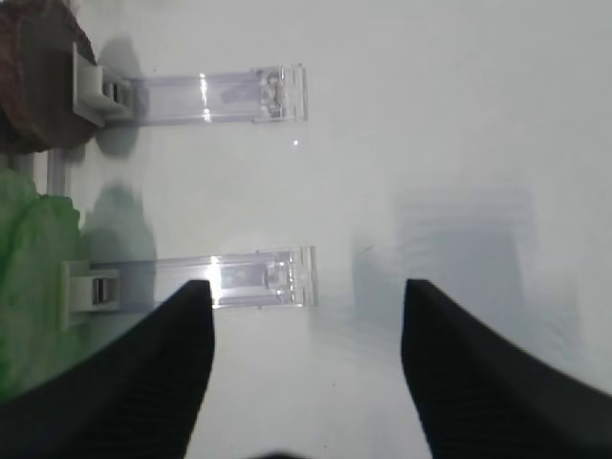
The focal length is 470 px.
Estimate the real-world distance between the surface at (578, 271) and the surface at (212, 92). Give it in centimeters. A rough figure will do. Number only.
27
Depth of the surface at (578, 271) from the viewer, in centimeters? A rough figure will do. Number only.
29
Looking at this photo, would you say the surface at (212, 92) is nearer to the camera than the surface at (52, 46)?
nope
How far does the surface at (98, 371) lie from the point of view of this shot, in centimeters? A rough figure will do. Number only.
8
what is distance between the surface at (288, 436) and the surface at (380, 140)
Give it in centimeters. A rough figure will do. Number only.
20
Given the surface at (288, 436) and the surface at (71, 397), return the one closer to the camera.
surface at (71, 397)
distance camera the surface at (380, 140)
Give it in centimeters. A rough figure will do. Number only.
31
